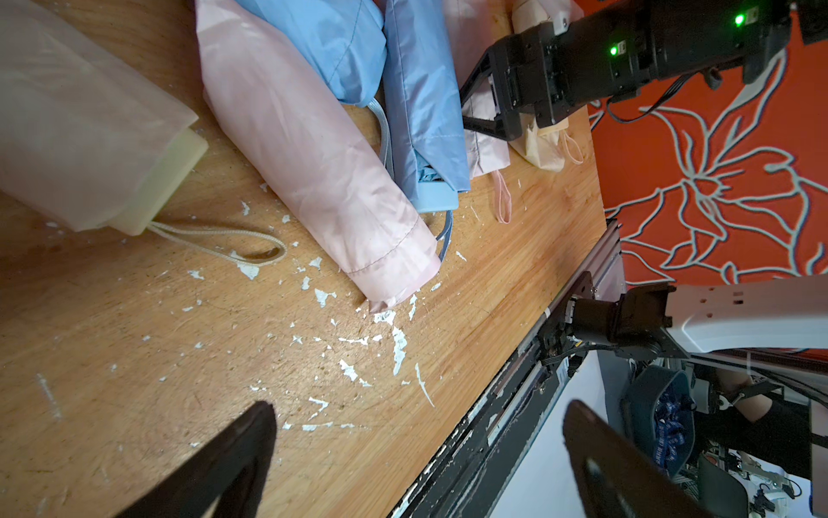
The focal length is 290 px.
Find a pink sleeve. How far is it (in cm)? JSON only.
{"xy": [280, 114], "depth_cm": 15.2}
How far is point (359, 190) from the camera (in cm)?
17.8
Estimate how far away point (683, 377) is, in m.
0.677
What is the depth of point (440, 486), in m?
0.292
